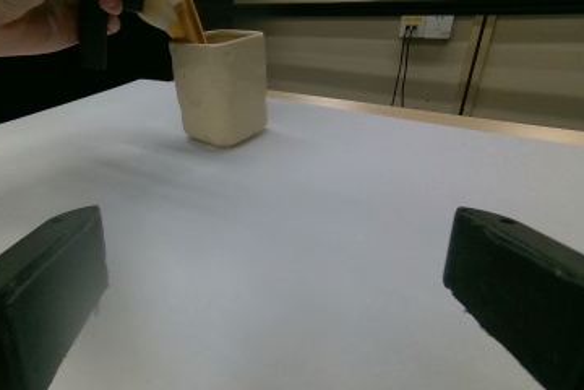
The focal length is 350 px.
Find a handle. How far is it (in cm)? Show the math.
Position in the image: (96, 44)
Edges: (80, 34), (106, 34)
Size in the image = 106 - 80 = 26 px
Actual size ≈ 2.3 cm
Depth = focal length * actual size / size in the image = 350 * 2.3 / 26 = 31.0 cm
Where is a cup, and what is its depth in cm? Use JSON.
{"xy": [221, 67], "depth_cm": 33.8}
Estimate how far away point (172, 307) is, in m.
0.207
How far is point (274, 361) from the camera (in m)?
0.174
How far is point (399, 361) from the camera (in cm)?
16.8
